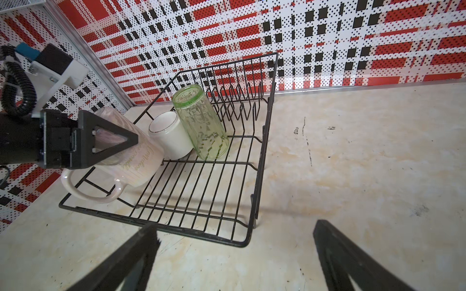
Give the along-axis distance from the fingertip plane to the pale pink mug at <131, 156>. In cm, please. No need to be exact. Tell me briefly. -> 18 centimetres in the pointing direction.
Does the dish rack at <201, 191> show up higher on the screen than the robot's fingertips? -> Yes.
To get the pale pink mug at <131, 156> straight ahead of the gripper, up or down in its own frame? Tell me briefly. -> It's down.
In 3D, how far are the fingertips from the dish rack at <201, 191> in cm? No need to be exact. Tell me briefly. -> approx 27 centimetres
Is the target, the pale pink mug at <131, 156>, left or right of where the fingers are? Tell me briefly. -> Left, judging by the image.
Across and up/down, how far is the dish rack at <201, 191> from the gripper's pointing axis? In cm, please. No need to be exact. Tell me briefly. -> It's 7 centimetres to the left and 16 centimetres down.
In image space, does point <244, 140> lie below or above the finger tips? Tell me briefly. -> In the camera image, point <244, 140> is above the finger tips.
